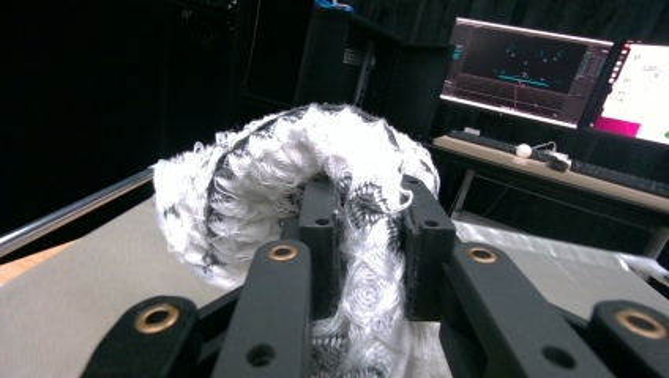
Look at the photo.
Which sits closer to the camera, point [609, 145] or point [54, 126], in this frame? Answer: point [54, 126]
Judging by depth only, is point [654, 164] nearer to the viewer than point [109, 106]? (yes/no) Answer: no
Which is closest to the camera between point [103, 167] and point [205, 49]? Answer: point [103, 167]
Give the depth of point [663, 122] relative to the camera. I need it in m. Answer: 1.22
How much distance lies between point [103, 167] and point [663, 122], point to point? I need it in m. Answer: 1.99
